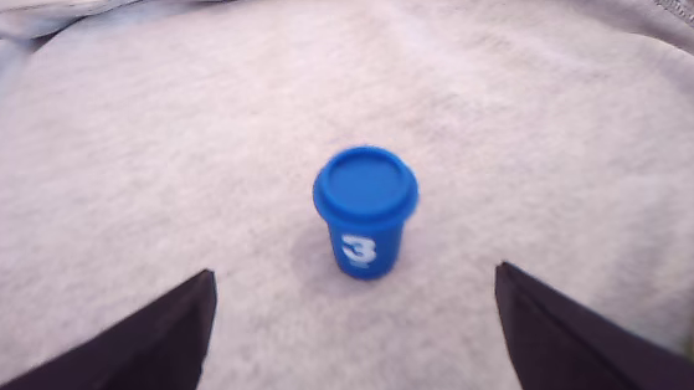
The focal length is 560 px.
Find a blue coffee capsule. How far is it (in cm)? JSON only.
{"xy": [365, 209], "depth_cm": 17.5}
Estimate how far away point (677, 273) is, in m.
0.203
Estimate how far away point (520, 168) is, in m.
0.246
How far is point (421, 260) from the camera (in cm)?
21.1
